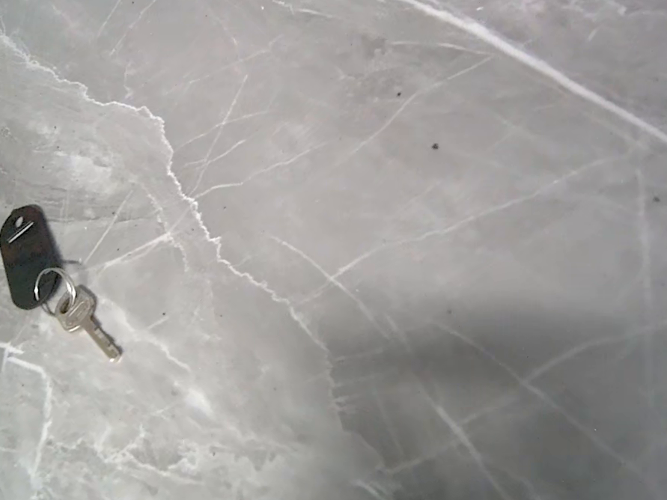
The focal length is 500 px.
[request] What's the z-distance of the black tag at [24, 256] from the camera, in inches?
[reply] Roughly 7.5 inches from the viewpoint.
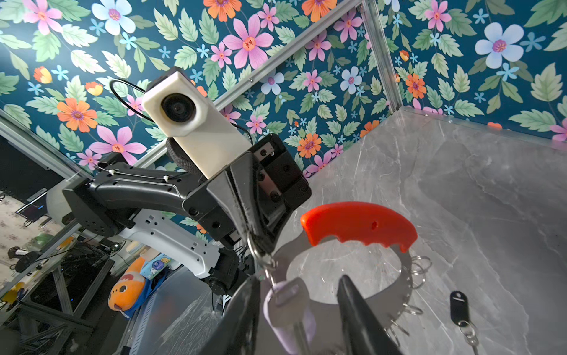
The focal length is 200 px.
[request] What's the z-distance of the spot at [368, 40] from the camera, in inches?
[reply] Roughly 27.6 inches from the viewpoint.
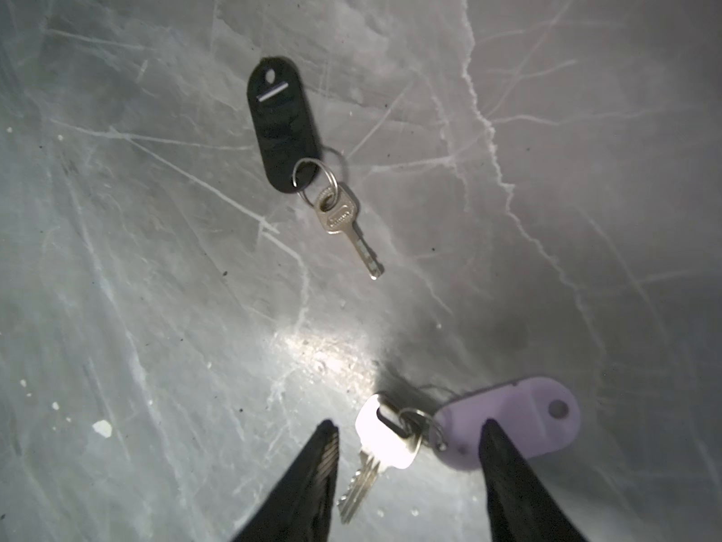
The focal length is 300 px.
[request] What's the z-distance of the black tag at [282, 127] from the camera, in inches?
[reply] Roughly 4.6 inches from the viewpoint.
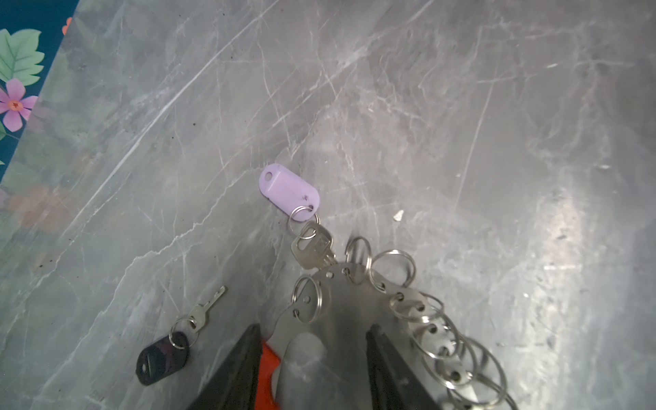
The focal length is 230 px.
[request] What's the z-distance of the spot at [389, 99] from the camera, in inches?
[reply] Roughly 5.4 inches from the viewpoint.
